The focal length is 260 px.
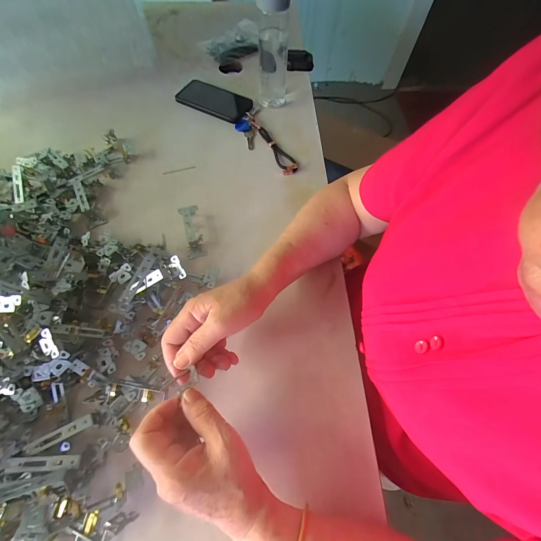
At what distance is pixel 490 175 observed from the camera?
20.5 centimetres

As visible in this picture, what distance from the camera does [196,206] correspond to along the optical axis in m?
0.471

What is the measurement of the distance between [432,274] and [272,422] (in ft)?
0.839

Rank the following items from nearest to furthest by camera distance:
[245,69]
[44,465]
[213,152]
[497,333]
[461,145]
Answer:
[497,333] < [461,145] < [44,465] < [213,152] < [245,69]

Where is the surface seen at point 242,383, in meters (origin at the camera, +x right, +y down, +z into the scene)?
(-0.036, 0.148, 0.341)

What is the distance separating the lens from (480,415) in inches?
7.42

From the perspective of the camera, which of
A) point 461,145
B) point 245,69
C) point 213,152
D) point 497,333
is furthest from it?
point 245,69

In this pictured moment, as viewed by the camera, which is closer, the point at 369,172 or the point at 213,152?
the point at 369,172

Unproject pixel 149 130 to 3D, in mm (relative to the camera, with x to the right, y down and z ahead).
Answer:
(-255, -294, 547)

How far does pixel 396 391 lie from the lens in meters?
0.247

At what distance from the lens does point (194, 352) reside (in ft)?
0.874

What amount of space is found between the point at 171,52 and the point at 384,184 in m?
0.719

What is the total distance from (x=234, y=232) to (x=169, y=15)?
73.6 cm

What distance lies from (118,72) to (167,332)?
652 millimetres

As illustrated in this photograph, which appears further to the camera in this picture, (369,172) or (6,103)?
(6,103)

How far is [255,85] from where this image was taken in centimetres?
64.3

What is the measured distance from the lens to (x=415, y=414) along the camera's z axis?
23.0cm

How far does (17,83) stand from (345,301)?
0.758m

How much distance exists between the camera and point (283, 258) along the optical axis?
1.058 feet

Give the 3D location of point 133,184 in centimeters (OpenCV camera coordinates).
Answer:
(-25.4, -15.9, 48.3)

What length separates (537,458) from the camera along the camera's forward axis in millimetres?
163

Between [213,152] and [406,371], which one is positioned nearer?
[406,371]

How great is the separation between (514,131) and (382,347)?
0.207m
